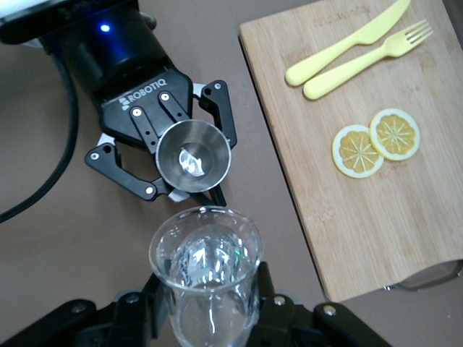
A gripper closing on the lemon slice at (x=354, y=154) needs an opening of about 0.045m.
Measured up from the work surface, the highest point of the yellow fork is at 0.025m.
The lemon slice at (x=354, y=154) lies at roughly 0.303m from the camera.
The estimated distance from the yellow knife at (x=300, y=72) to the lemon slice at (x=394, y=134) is 0.122m.
